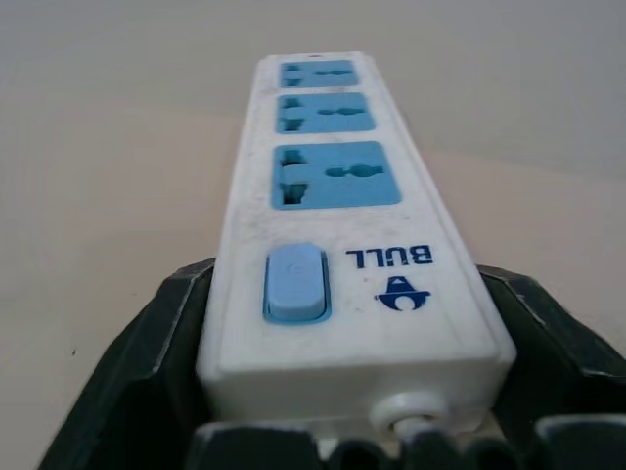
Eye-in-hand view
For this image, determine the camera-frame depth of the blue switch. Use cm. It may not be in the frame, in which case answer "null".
7.0 centimetres

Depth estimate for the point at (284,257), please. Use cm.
7.5 centimetres

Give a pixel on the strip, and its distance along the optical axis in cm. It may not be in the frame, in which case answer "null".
(333,224), 8.6 centimetres

